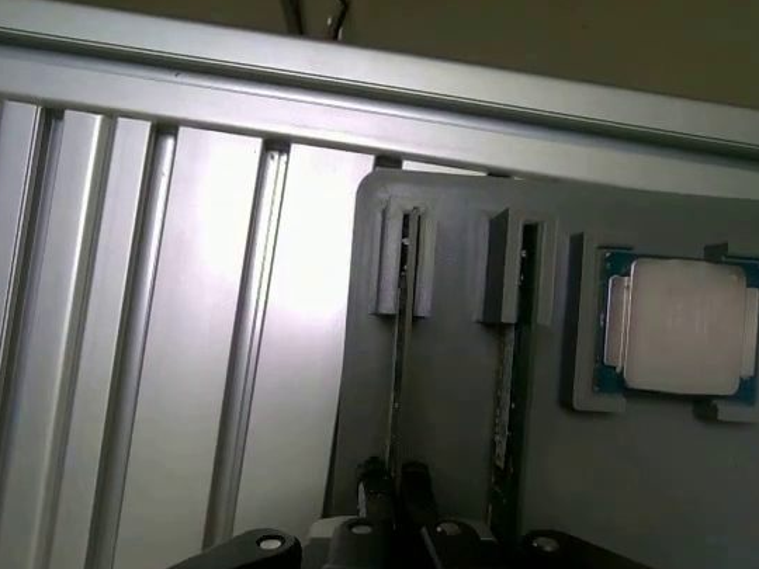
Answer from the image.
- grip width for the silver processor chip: 4.3 centimetres.
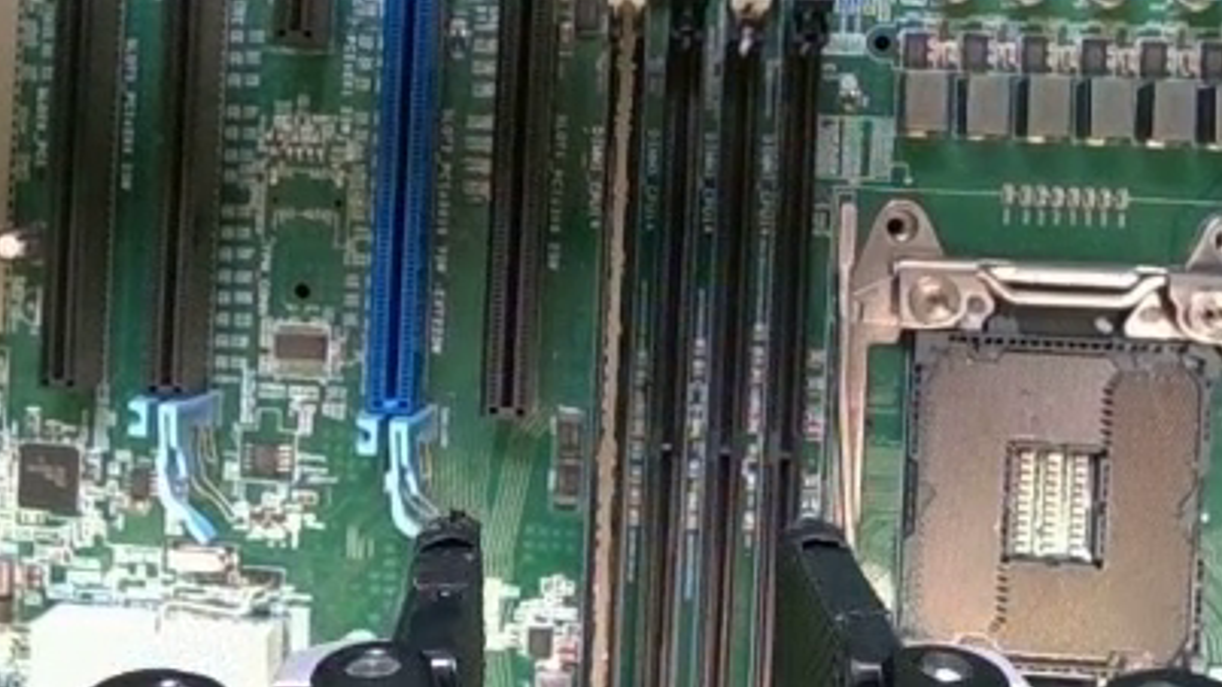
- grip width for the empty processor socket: 4.8 centimetres.
